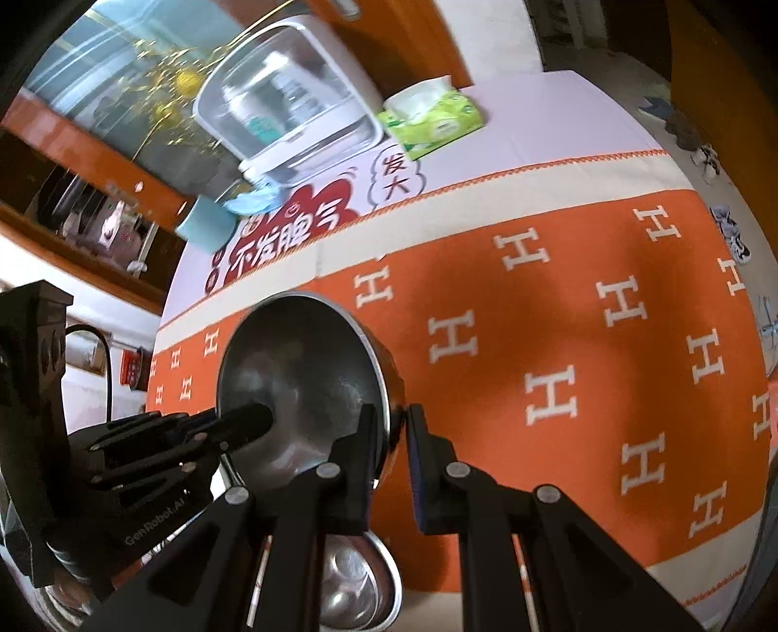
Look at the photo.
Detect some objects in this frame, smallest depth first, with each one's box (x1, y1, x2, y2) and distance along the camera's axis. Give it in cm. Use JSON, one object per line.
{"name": "green tissue pack", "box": [378, 77, 483, 160], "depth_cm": 33.8}
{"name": "white plastic bottle", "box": [223, 86, 285, 145], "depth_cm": 35.4}
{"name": "light blue cup", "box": [175, 195, 239, 253], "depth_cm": 52.9}

